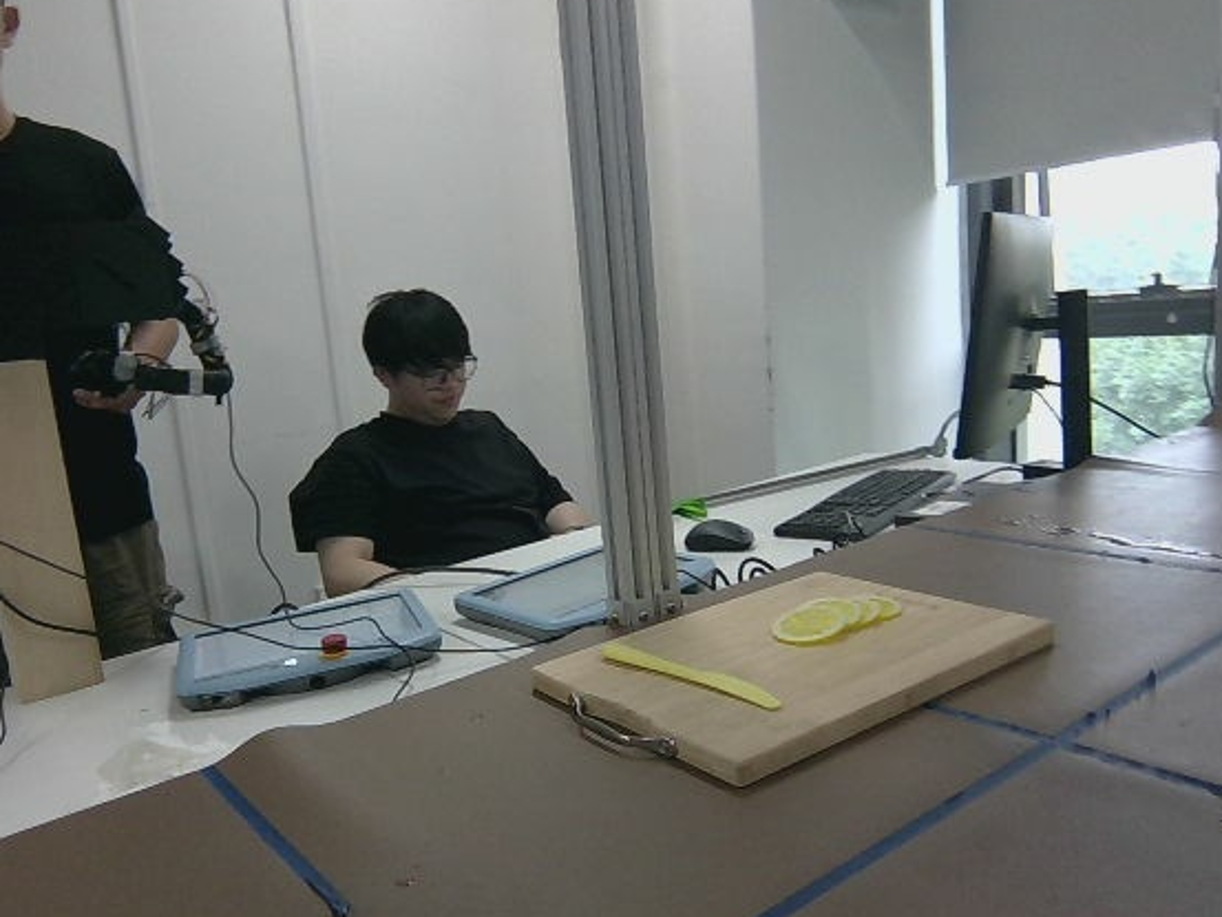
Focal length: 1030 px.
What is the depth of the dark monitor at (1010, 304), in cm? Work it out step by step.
True span ≈ 32.0 cm
Opposite edges: (995, 447), (1021, 214)
Span in pixels = √((1021 − 995)² + (447 − 214)²) = 234 px
Depth = focal length × true span / span in pixels = 1030 × 32.0 / 234 = 140.9 cm
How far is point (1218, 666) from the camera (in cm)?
71.8
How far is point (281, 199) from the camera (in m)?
2.65
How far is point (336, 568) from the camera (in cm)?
186.9
